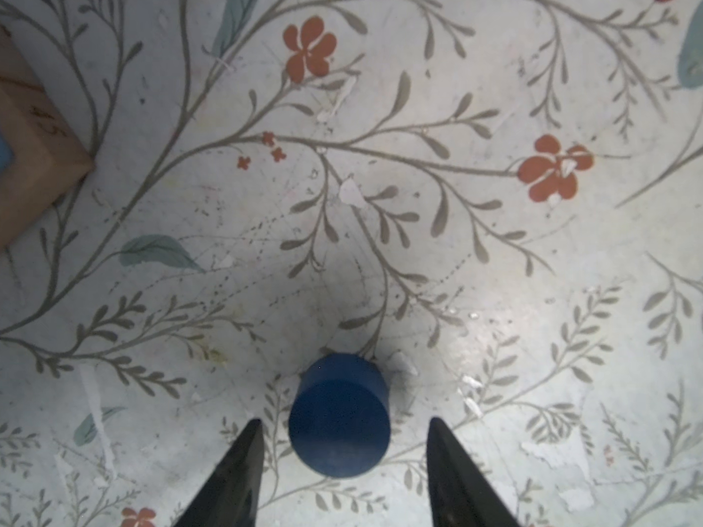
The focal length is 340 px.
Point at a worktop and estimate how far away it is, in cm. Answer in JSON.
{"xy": [538, 268], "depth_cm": 10.0}
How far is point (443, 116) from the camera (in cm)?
9.5
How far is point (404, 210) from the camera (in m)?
0.099
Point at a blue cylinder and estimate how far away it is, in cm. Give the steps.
Pixel: (340, 414)
Endpoints: (289, 415), (389, 415)
Span in pixels = 389 - 289 = 100 px
True span ≈ 2.8 cm
Distance from the camera = focal length × true span / span in pixels = 340 × 2.8 / 100 = 9.5 cm
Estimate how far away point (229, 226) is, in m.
0.104
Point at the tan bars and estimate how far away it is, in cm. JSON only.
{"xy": [20, 165], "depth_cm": 9.0}
